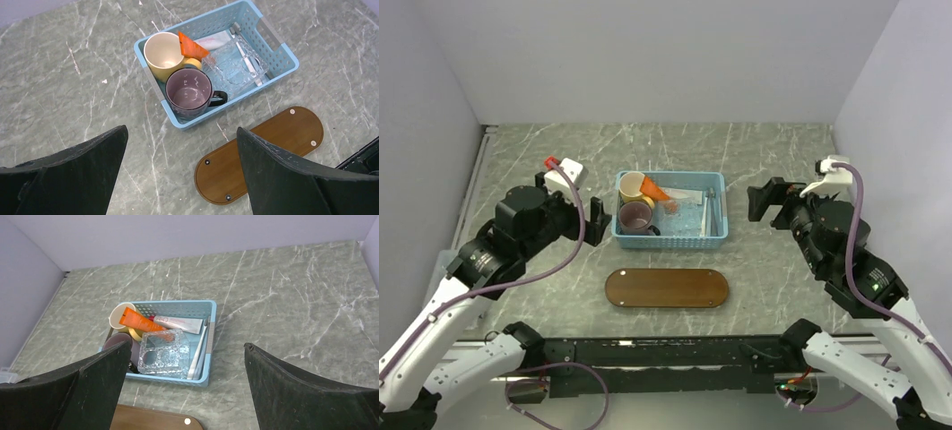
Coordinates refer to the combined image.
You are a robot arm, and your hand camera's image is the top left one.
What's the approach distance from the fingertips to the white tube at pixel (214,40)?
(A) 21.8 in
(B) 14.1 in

B

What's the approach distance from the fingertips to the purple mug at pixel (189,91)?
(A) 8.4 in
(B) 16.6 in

A

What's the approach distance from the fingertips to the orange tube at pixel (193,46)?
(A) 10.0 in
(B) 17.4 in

A

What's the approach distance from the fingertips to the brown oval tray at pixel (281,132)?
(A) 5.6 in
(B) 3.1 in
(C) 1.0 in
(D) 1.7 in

A

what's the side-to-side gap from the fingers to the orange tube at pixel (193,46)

0.5 in to the right.

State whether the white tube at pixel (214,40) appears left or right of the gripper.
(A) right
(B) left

A

